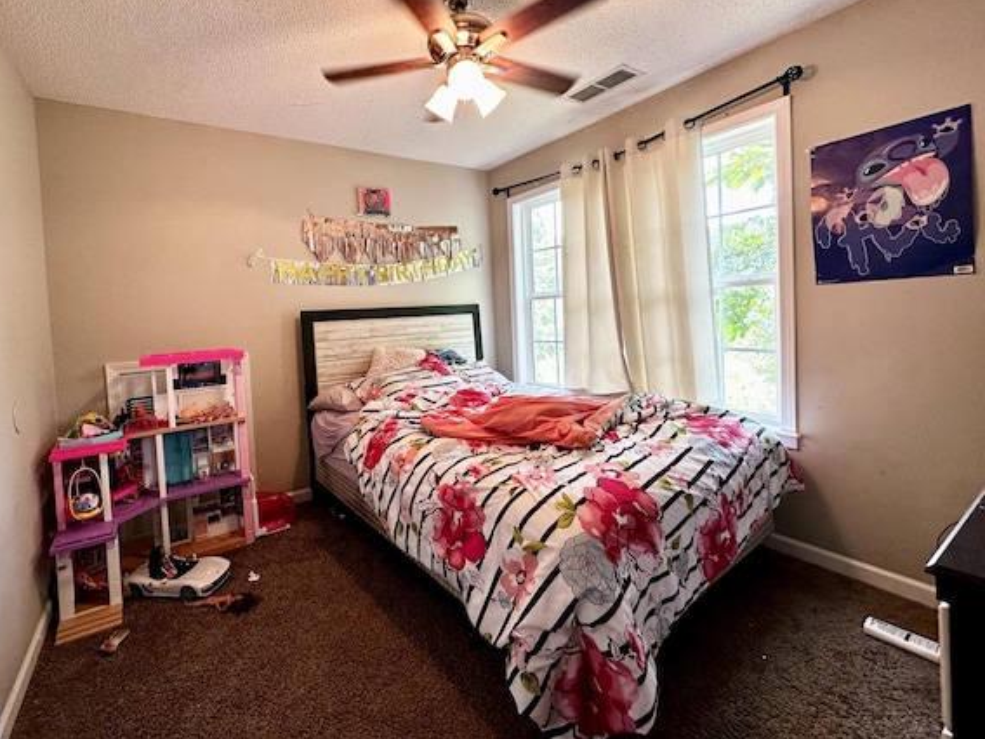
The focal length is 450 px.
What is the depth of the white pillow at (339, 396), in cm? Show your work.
Endpoints: (308, 403), (363, 403)
Actual size ≈ 35.3 cm
Apparent size = 363 - 308 = 55 px
Depth = focal length * actual size / apparent size = 450 * 35.3 / 55 = 288.8 cm
